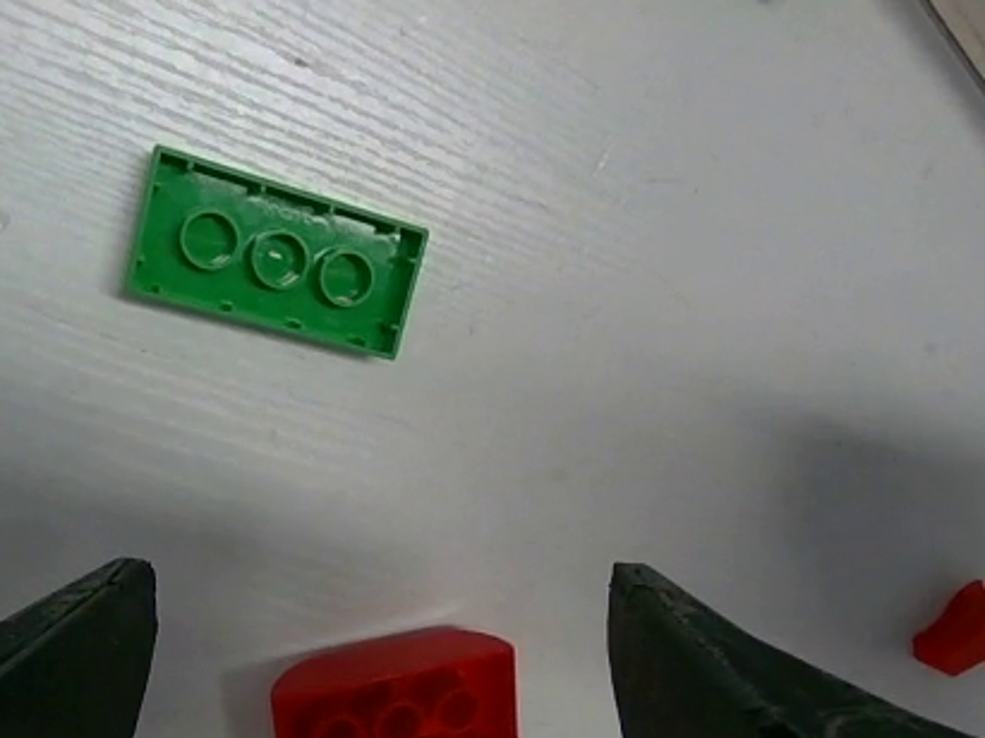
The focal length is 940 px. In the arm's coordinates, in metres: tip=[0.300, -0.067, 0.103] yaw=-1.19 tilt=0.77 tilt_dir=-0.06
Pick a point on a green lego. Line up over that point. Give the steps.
Green lego: at (233, 245)
Spot straight below the gripper: (251, 477)
Error right in the picture ≈ -0.005 m
Error up in the picture ≈ 0.056 m
Picture right, in the arm's axes = (cos(yaw), sin(yaw)) = (cos(-1.19), sin(-1.19)) = (0.372, -0.928)
Picture up, in the arm's axes = (-sin(yaw), cos(yaw)) = (0.928, 0.372)
Move = error right × picture right + error up × picture up = -0.005 × (0.372, -0.928) + 0.056 × (0.928, 0.372) = (0.050, 0.025) m
Goal = tip + move = (0.300, -0.067) + (0.050, 0.025) = (0.350, -0.042) m
Length of the move = √(0.050² + 0.025²) = 0.056 m
Lined up to begin with (within 0.02 m)? 0.056 ≥ 0.02, so no
